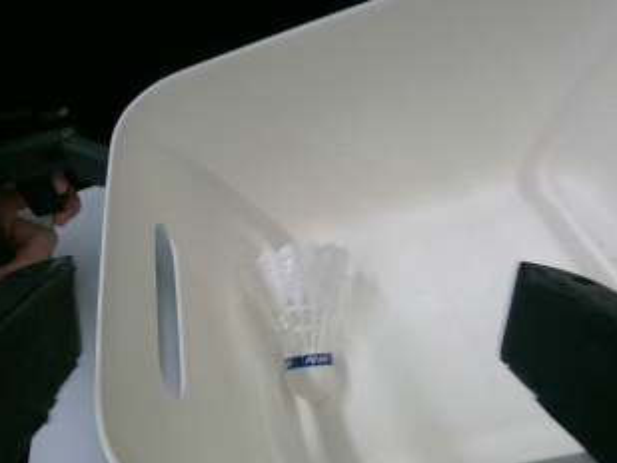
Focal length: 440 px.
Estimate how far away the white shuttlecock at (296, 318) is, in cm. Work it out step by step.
Real size ≈ 8.4 cm
Edge pixels: (296, 244), (296, 392)
Size in pixels = 392 − 244 = 148 px
Depth = focal length × real size ÷ size in pixels = 440 × 8.4 ÷ 148 = 25.0 cm
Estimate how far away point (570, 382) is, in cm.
6.7
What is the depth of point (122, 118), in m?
0.193
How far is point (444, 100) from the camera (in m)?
0.241
